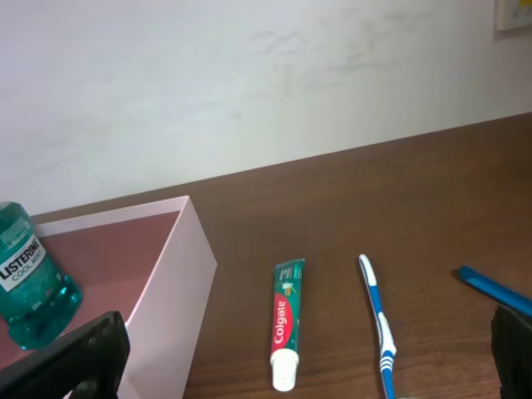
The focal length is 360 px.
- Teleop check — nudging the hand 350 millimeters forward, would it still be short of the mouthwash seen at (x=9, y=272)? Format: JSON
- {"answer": false}
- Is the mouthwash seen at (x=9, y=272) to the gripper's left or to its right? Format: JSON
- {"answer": "left"}
